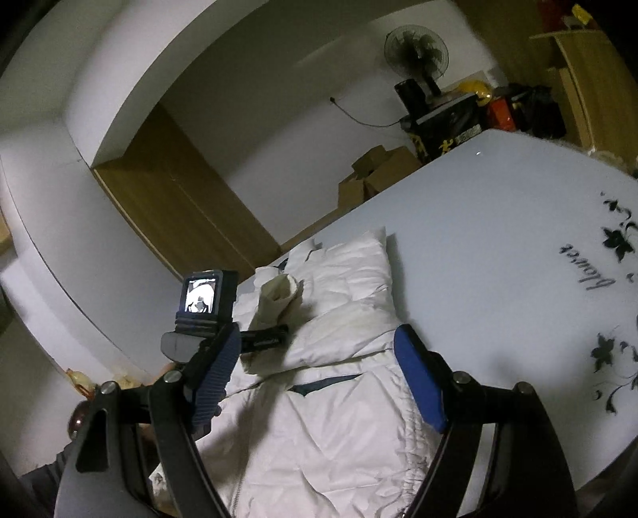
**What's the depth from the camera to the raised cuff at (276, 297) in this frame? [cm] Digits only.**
38.0

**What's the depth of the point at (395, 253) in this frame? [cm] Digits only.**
46.3

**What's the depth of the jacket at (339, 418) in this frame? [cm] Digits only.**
21.8

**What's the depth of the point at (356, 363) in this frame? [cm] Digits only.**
26.3

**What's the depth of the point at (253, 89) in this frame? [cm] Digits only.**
145.0

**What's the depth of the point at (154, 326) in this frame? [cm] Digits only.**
85.4

